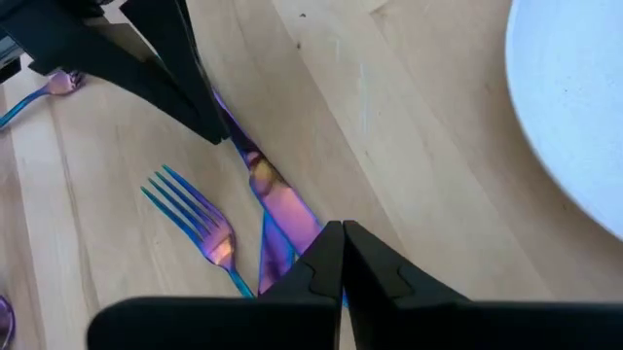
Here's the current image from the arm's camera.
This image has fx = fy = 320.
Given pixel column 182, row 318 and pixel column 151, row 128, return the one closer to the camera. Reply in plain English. Pixel column 182, row 318 sits closer.
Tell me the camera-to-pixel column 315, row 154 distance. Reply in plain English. The depth is 17.9 cm.
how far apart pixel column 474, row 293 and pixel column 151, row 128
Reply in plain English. They're about 21.7 cm apart.
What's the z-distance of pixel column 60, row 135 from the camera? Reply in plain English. Roughly 23.9 cm.
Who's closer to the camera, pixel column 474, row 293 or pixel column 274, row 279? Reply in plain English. It looks like pixel column 474, row 293 is nearer.
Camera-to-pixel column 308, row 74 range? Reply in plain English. I'd estimate 19.0 cm.
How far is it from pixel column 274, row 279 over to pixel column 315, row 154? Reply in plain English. My estimate is 7.2 cm.
